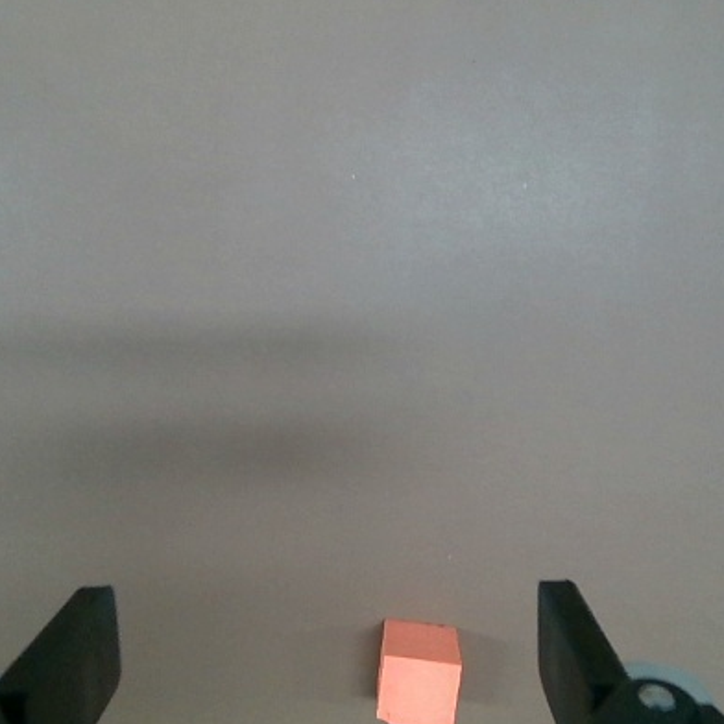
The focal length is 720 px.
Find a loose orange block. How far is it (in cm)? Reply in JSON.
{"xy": [422, 676], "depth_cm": 56.2}
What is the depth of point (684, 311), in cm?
57.8
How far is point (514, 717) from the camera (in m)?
0.624
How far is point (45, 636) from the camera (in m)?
0.131
